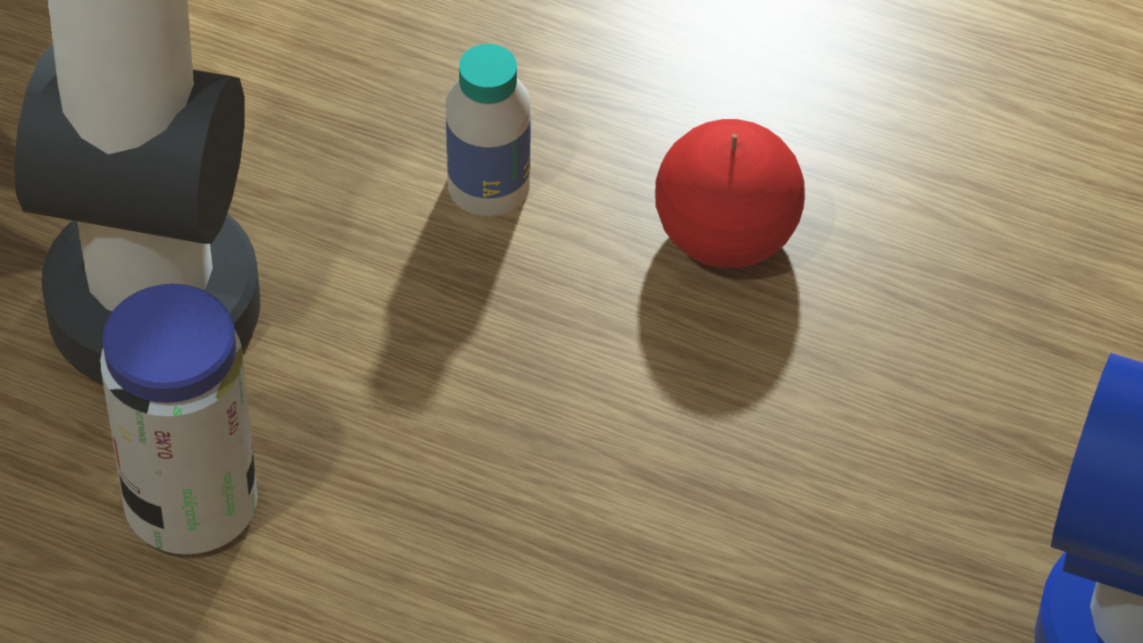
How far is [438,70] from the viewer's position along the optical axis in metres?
1.855

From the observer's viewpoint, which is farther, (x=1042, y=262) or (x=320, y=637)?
(x=1042, y=262)

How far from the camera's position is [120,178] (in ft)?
5.268

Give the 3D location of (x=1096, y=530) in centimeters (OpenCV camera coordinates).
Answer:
(21.1, 8.4, 134.6)

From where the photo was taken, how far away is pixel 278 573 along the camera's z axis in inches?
65.10

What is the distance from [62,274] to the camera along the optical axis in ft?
5.644

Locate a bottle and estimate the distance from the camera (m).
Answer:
(488,133), 1.739 m

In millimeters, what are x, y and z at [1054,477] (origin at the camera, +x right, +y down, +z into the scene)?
(244, 79, 1695)

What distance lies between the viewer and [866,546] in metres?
1.668

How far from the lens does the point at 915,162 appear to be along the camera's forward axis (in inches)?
71.65

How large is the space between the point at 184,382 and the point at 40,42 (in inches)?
15.09

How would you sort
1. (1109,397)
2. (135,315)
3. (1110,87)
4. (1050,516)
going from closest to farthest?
(1109,397) → (135,315) → (1050,516) → (1110,87)

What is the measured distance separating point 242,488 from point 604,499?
7.22 inches

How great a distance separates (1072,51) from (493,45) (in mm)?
347

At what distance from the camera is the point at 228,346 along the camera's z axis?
156.0 cm

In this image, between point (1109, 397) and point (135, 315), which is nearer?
point (1109, 397)

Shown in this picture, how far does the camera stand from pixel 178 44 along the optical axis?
61.93 inches

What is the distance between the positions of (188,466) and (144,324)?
75 millimetres
